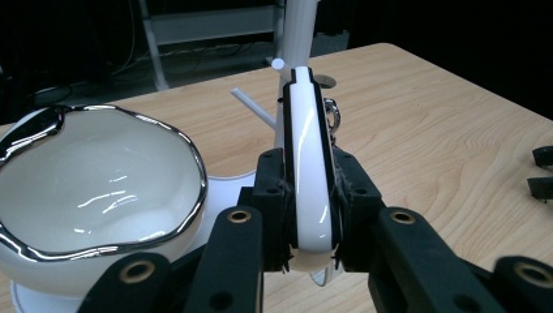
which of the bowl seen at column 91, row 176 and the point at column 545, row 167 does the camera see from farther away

point at column 545, row 167

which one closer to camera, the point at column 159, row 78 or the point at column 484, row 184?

point at column 484, row 184

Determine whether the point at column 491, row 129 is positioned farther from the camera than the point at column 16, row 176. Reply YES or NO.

YES

